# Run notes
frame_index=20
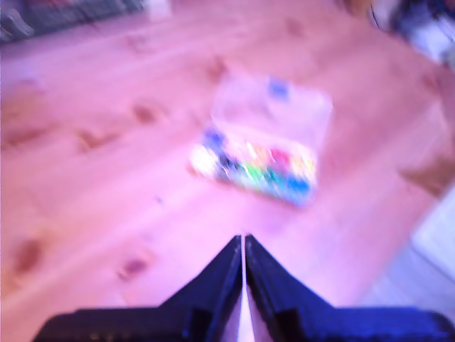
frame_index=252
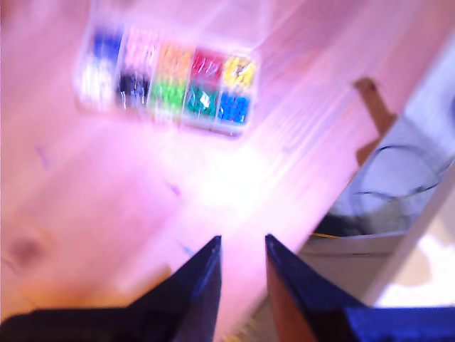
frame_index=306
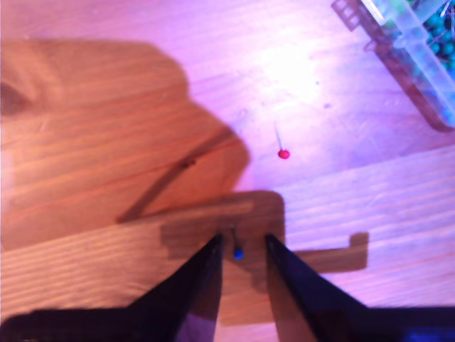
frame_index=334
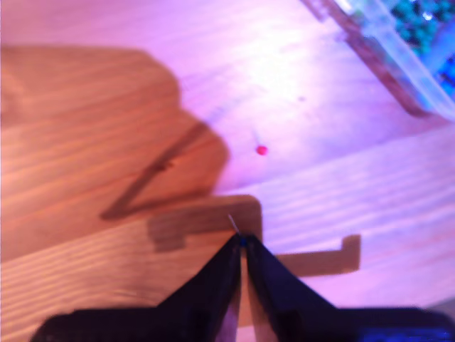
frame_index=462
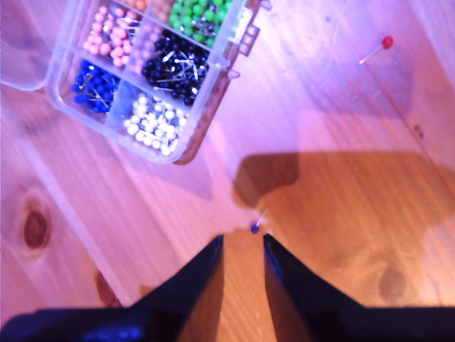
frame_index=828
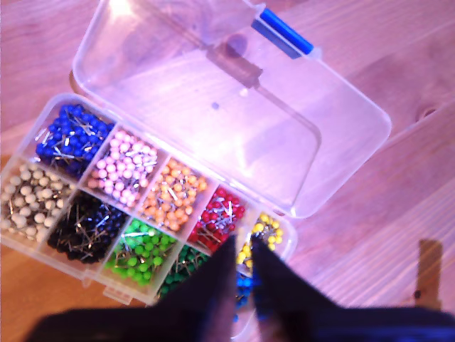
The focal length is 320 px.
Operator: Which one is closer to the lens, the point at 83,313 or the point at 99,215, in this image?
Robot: The point at 83,313
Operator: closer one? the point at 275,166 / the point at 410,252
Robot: The point at 275,166
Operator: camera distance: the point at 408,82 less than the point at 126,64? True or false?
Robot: False
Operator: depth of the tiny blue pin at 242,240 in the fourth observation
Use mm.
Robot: 131 millimetres
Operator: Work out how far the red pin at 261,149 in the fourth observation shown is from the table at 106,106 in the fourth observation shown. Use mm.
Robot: 57 millimetres
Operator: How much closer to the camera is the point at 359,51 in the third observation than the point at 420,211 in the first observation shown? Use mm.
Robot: 224 millimetres
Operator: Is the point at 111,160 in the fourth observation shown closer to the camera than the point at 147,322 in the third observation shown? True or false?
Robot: False
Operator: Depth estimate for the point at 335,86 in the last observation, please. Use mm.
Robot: 186 millimetres
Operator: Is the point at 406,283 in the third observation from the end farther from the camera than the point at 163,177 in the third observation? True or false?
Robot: True
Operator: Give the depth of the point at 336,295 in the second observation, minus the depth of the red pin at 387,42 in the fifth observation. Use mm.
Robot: -37 millimetres
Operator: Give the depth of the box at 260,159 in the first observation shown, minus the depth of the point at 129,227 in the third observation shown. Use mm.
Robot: 215 millimetres
